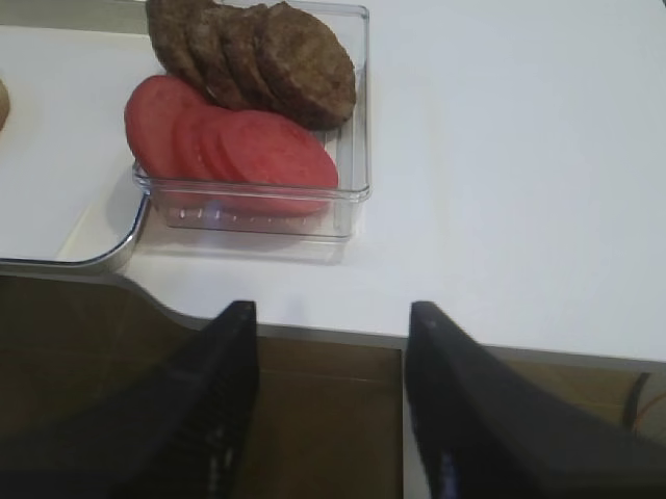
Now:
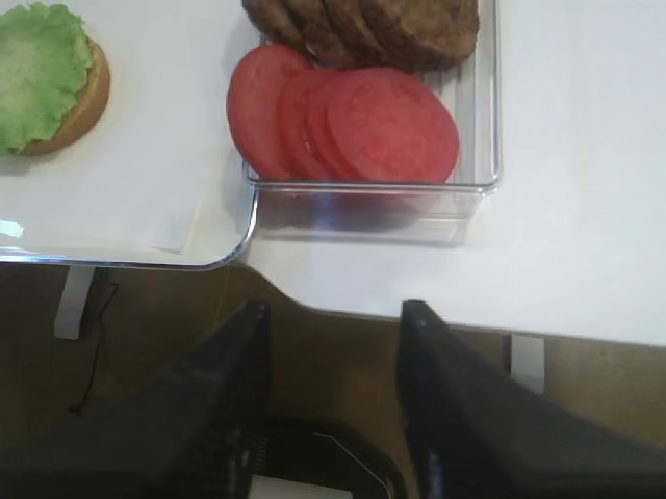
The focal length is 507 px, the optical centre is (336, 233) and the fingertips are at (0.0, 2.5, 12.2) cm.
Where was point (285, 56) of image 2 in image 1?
[186, 91]
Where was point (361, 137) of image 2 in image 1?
[251, 156]
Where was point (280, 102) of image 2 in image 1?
[177, 123]
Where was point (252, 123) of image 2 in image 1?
[148, 130]
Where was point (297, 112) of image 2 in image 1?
[192, 132]
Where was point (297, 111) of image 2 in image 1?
[192, 131]
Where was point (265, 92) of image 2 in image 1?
[164, 111]
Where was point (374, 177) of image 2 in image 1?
[259, 182]
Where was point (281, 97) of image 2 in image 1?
[178, 119]
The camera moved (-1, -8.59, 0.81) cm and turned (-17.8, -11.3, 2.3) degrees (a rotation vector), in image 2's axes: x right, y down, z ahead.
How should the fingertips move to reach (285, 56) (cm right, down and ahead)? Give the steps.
Match in image 1: (186, 91)
Lens distortion: small
Corrected for the turn = (186, 91) rotated by (17.8, 11.3, -2.3) degrees = (267, -86)
Parallax in y = -86 - 56 = -142 px
Pixels from centre = -86 - 233 = -319 px
Depth = (focal length × move down - pixels from centre × move ahead) / parallax = (507 × (-8.59) - (-319) × 0.81) / (-142) = (-4355.13 - (-258.39)) / (-142) = -4096.74 / (-142) = 28.9 cm
Right of the camera = (x - centre x) × depth / focal length = (285 - 336) × 28.9 / 507 = -2.9 cm
Down from the camera = (y - centre y) × depth / focal length = (56 - 233) × 28.9 / 507 = -10.1 cm
Offset = (right, down, depth) - fingertips = (-2.9, -10.1, 28.9) - (0.0, 2.5, 12.2) = (-2.9, -12.6, 16.7) cm
Between the fingers? no
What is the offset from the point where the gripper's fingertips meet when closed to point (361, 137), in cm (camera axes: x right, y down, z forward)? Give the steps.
Match in image 1: (251, 156)
Lens distortion: small
Corrected for the turn = (251, 156) rotated by (17.8, 11.3, -2.3) degrees = (342, -15)
Parallax in y = -15 - 137 = -152 px
Pixels from centre = -15 - 233 = -248 px
Depth = (focal length × move down - pixels from centre × move ahead) / parallax = (507 × (-8.59) - (-248) × 0.81) / (-152) = (-4355.13 - (-200.88)) / (-152) = -4154.25 / (-152) = 27.3 cm
Right of the camera = (x - centre x) × depth / focal length = (361 - 336) × 27.3 / 507 = 1.3 cm
Down from the camera = (y - centre y) × depth / focal length = (137 - 233) × 27.3 / 507 = -5.2 cm
Offset = (right, down, depth) - fingertips = (1.3, -5.2, 27.3) - (0.0, 2.5, 12.2) = (1.3, -7.7, 15.1) cm
Between the fingers? no
